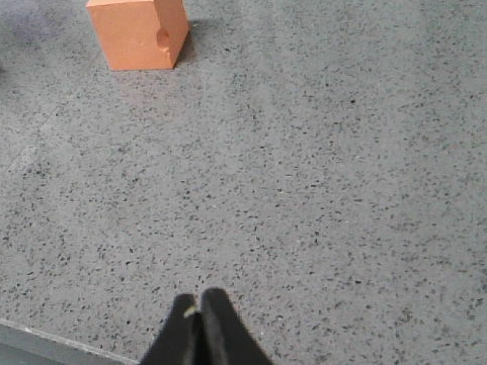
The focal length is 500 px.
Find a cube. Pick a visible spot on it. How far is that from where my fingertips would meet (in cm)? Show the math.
Where the fingertips would meet: pixel (211, 330), depth ≈ 11.7 cm
Cube: pixel (137, 12), depth ≈ 39.2 cm
Forward = object depth - fingertip depth = 39.2 - 11.7 = 27.5 cm
Right of the fingertips ≈ -5.1 cm
Down from the fingertips ≈ -17.4 cm
Straight-line distance = sqrt(forward^2 + right^2 + down^2) = sqrt(27.5^2 + (-5.1)^2 + (-17.4)^2) = 32.9 cm
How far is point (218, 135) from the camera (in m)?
0.357
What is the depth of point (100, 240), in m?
0.316
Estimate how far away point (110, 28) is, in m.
0.408
